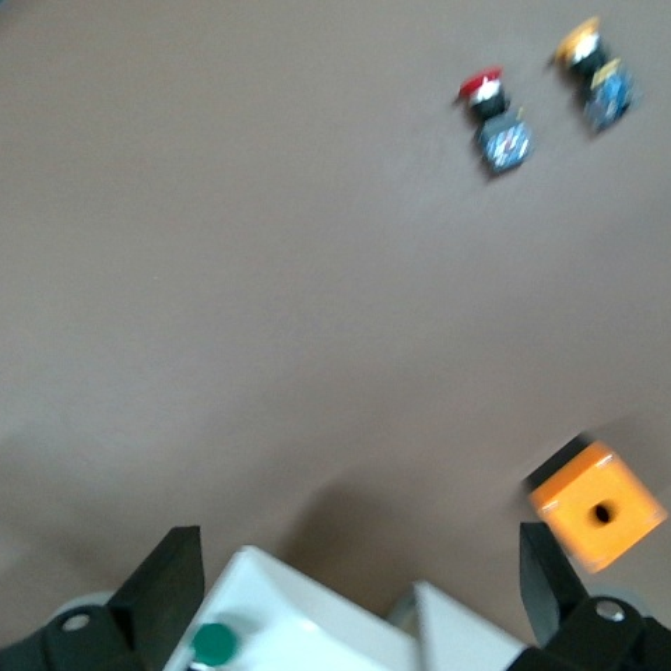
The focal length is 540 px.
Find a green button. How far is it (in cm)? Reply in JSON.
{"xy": [214, 643], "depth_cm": 41.7}
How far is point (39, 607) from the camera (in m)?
0.521
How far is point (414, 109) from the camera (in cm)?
46.9
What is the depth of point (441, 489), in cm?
51.2
